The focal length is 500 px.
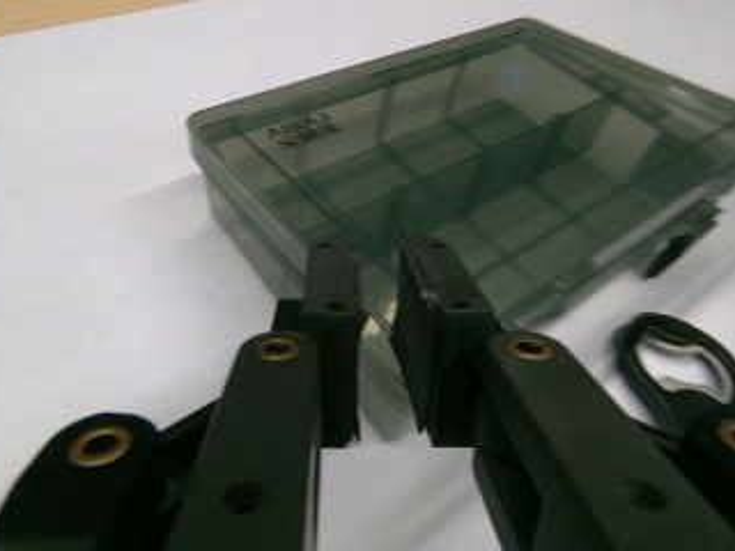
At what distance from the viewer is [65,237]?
0.646 ft

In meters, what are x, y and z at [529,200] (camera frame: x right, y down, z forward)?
(0.079, -0.037, 0.247)

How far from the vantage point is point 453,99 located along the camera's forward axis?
27.5cm

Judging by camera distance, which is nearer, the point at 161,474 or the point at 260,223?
the point at 161,474

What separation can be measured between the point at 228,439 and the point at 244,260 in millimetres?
153

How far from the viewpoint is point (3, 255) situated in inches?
7.35

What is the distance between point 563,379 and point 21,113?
0.924 feet

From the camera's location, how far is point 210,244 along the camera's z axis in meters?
0.20

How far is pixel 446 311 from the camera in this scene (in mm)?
80

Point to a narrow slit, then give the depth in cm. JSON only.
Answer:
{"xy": [380, 260], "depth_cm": 20.7}

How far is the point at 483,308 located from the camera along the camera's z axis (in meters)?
0.08

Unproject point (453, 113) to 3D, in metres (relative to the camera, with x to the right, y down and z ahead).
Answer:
(0.048, -0.092, 0.283)

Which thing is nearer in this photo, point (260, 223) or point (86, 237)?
point (260, 223)

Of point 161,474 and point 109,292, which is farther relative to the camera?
point 109,292

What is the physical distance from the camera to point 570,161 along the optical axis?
10.68 inches

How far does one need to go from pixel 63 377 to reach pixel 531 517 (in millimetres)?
154

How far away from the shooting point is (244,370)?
6.7cm

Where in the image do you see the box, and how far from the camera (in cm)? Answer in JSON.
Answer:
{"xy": [497, 182], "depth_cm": 23.3}
